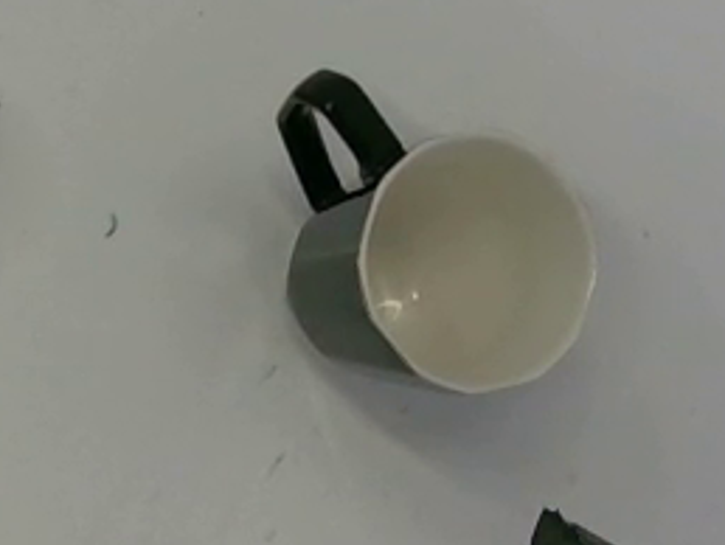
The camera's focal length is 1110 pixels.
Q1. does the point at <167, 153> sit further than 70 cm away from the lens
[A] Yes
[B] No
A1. [B] No

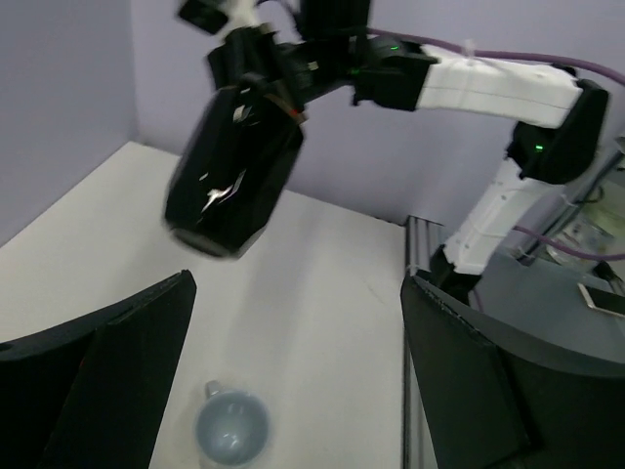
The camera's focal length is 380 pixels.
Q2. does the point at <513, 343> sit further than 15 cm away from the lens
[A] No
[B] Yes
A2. [A] No

